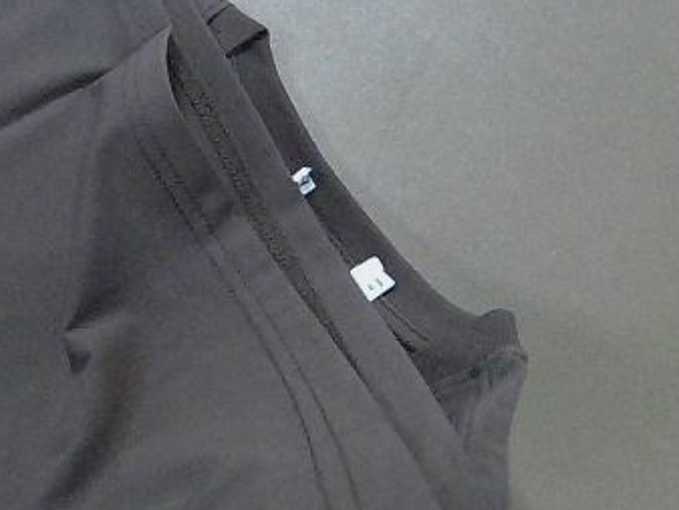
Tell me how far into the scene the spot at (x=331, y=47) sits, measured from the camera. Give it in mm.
375 mm
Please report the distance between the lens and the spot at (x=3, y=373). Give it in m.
0.348 m
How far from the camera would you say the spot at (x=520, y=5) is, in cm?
37.6 cm
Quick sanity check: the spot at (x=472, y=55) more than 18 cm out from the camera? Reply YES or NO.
YES
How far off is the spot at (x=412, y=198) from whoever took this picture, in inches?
14.2 in
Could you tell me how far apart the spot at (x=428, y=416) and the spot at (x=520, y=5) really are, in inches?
6.5 in
